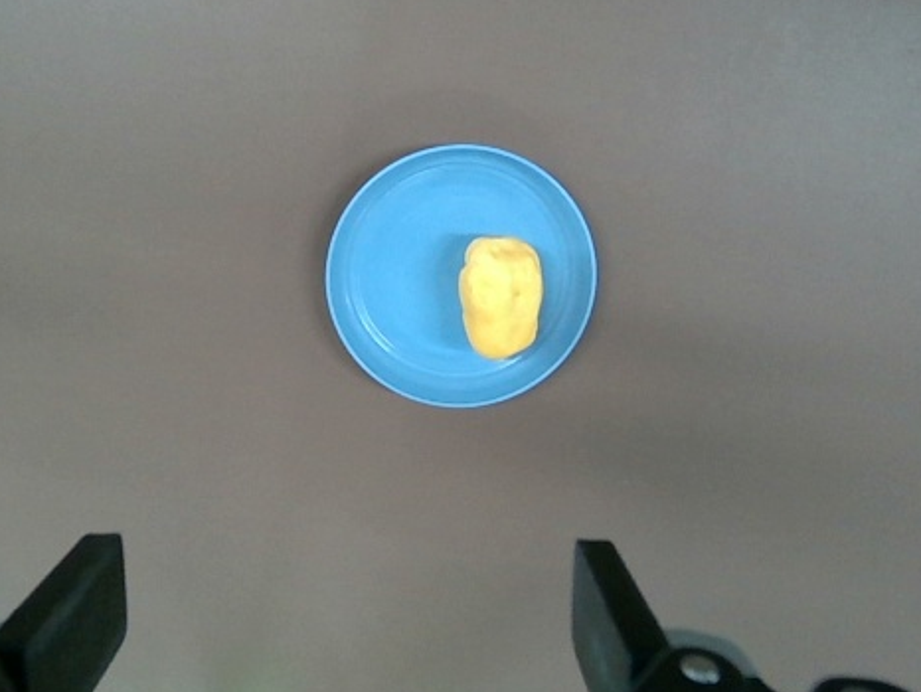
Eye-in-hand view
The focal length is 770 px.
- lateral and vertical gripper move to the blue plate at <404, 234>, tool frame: right: 0.5 inches / up: 1.8 inches
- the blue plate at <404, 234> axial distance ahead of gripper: 16.3 inches
